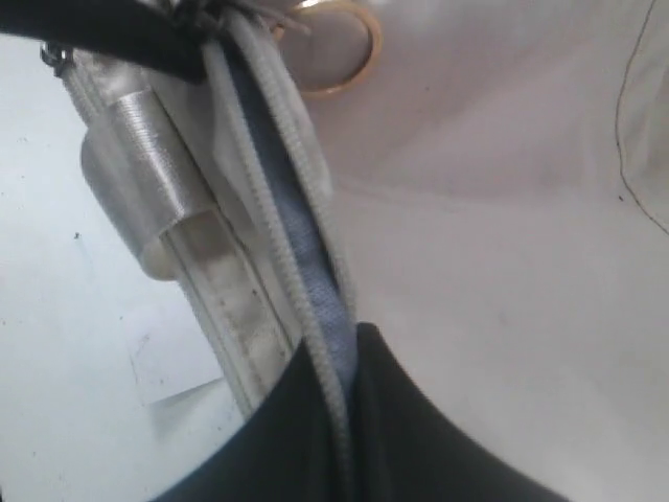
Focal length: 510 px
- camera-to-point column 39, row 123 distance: 301 millimeters.
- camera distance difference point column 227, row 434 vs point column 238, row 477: 207 millimeters.
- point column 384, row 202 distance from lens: 280 millimeters.
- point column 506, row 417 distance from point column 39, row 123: 306 millimeters.
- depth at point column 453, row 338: 272 millimeters.
